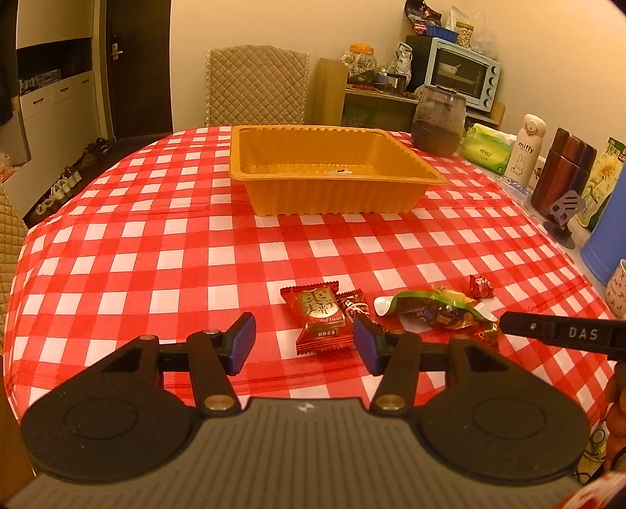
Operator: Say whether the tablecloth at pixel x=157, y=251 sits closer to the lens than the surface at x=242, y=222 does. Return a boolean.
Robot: True
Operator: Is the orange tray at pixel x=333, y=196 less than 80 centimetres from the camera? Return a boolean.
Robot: True
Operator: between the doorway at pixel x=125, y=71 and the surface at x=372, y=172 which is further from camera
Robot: The doorway at pixel x=125, y=71.
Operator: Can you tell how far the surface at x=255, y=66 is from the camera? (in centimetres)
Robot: ~103.7 centimetres.
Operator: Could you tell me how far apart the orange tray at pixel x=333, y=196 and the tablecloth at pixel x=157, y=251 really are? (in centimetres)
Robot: ~21.4 centimetres.
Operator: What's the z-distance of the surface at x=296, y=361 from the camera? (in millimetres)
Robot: ~213 millimetres.
